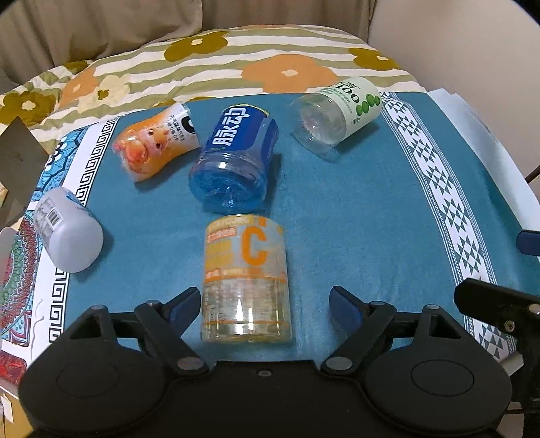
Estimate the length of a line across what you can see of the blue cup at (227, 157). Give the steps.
Actual size ≈ 5.7 cm
Edge pixels: (200, 152), (269, 166)
Apparent size = sqrt((269 - 200)^2 + (166 - 152)^2) = 70 px
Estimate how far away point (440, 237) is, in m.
0.21
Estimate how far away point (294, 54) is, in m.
0.72
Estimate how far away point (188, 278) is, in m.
0.20
